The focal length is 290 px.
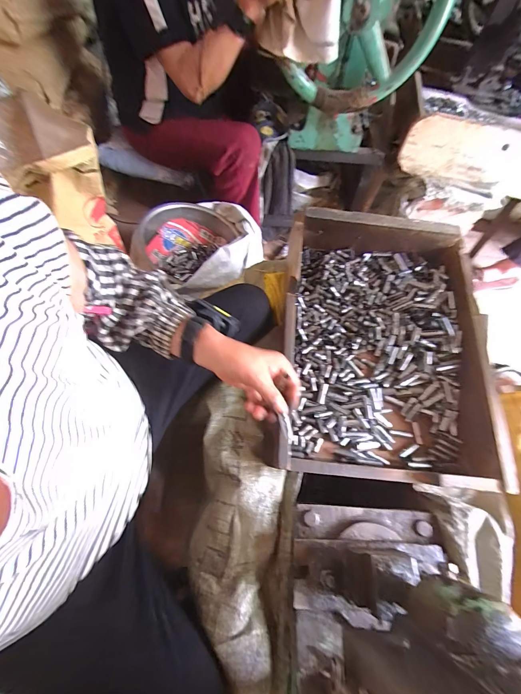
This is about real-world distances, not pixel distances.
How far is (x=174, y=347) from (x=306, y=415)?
253 millimetres

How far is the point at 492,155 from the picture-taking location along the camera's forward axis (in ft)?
2.63

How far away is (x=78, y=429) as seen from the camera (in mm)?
268

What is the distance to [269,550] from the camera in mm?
428

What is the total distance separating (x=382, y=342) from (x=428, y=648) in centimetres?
42.3

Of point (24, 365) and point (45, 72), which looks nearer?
point (24, 365)

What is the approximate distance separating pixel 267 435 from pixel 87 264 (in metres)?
0.36

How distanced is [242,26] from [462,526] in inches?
41.15

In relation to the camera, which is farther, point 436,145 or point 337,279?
point 436,145

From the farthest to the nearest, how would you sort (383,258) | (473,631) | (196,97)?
(196,97) → (383,258) → (473,631)

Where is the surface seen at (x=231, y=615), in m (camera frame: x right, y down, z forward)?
(-0.038, 0.355, 0.383)

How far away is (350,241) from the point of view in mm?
589

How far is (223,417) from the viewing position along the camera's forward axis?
50.3 cm

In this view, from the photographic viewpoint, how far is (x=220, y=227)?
3.059 ft

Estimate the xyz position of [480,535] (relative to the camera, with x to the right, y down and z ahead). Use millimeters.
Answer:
(319, 274, 420)

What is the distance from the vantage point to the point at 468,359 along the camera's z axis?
1.658ft

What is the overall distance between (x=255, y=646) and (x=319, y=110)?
1.09m

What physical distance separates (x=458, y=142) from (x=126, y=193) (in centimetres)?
108.6

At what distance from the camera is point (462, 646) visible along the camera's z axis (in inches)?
7.92

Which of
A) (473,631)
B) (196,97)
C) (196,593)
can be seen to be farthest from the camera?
(196,97)

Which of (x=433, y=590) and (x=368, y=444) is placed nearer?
(x=433, y=590)

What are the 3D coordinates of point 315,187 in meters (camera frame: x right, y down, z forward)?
(0.205, -0.600, 1.090)

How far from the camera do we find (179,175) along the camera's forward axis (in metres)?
1.01
